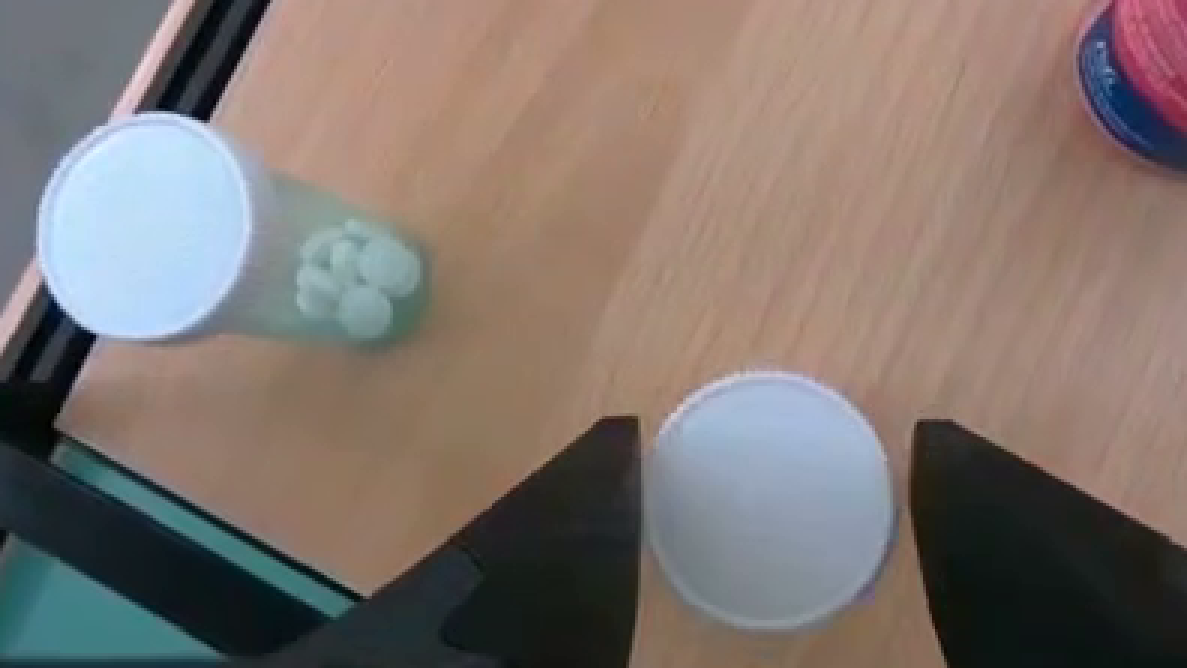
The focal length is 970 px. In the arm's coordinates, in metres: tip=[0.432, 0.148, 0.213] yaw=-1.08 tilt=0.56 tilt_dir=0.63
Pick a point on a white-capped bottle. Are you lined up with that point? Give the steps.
White-capped bottle: at (768, 501)
Where the gripper would land: (782, 460)
Gap right in the image ~ -0.001 m
Gap up in the image ~ -0.004 m
Image right, in the arm's axes = (cos(yaw), sin(yaw)) = (cos(-1.08), sin(-1.08)) = (0.471, -0.882)
Image up, in the arm's axes = (-sin(yaw), cos(yaw)) = (0.882, 0.471)
Move = gap right * image right + gap up * image up = -0.001 * (0.471, -0.882) + (-0.004) * (0.882, 0.471) = (-0.004, -0.001) m
Target = tip + move = (0.432, 0.148) + (-0.004, -0.001) = (0.428, 0.147) m
Length of the move = sqrt((-0.004)**2 + (-0.001)**2) = 0.004 m
Lined up (within 0.02 m)? 0.004 < 0.02, so yes
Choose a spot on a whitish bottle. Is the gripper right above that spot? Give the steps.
Whitish bottle: at (205, 256)
Where the gripper would land: (782, 460)
Gap right in the image ~ -0.065 m
Gap up in the image ~ 0.023 m
Image right, in the arm's axes = (cos(yaw), sin(yaw)) = (cos(-1.08), sin(-1.08)) = (0.471, -0.882)
Image up, in the arm's axes = (-sin(yaw), cos(yaw)) = (0.882, 0.471)
Move = gap right * image right + gap up * image up = -0.065 * (0.471, -0.882) + 0.023 * (0.882, 0.471) = (-0.010, 0.068) m
Target = tip + move = (0.432, 0.148) + (-0.010, 0.068) = (0.422, 0.216) m
Length of the move = sqrt((-0.010)**2 + 0.068**2) = 0.069 m
Lined up (within 0.02 m)? 0.069 >= 0.02, so no
